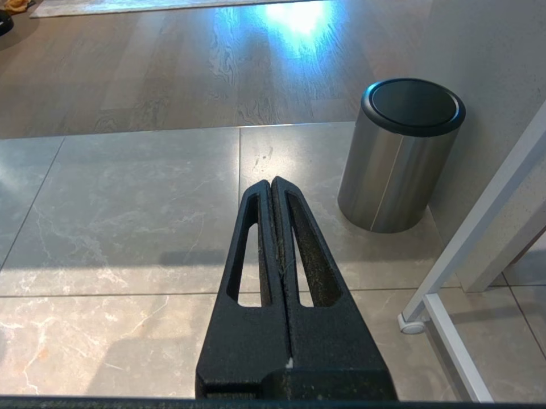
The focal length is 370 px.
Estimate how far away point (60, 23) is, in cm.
176.3
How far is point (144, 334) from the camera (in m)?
0.768
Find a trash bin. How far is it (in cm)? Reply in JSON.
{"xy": [411, 117], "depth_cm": 71.7}
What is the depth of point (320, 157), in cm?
106.9
